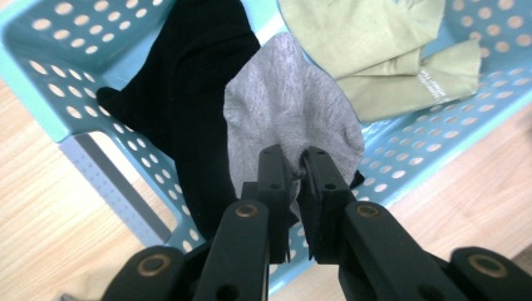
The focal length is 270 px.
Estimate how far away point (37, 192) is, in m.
0.224
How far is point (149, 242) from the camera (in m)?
0.155
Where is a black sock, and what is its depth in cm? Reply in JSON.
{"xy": [188, 107], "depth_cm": 20.9}
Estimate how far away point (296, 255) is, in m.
0.176
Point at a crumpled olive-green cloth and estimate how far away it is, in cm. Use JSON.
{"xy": [388, 57], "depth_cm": 22.3}
